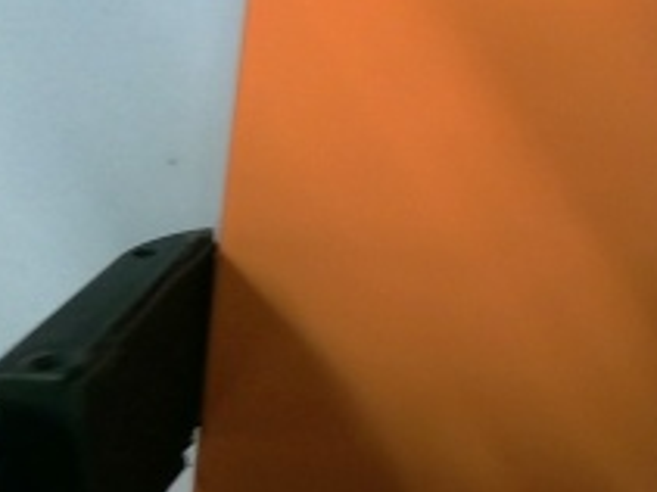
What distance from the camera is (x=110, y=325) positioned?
6.9cm

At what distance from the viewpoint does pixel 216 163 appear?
0.107 metres

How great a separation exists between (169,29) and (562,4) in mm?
61

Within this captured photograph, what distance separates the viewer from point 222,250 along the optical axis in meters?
0.084

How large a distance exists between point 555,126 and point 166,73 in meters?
0.061

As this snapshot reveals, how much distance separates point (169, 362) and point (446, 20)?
0.165 ft

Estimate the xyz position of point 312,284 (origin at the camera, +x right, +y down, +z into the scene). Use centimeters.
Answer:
(-0.2, 0.5, 8.2)

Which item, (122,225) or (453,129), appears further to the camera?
(122,225)

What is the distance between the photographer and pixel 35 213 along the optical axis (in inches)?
4.36

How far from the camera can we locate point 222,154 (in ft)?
0.350

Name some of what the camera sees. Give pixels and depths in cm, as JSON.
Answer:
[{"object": "orange case", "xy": [505, 231], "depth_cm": 7.9}]

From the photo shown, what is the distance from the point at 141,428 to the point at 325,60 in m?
0.045

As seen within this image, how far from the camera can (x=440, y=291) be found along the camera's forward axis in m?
0.080

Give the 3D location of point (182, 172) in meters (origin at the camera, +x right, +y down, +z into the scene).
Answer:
(-0.022, -0.011, 0.108)

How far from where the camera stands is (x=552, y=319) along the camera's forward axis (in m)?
0.078

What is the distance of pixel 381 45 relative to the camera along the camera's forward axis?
80 mm
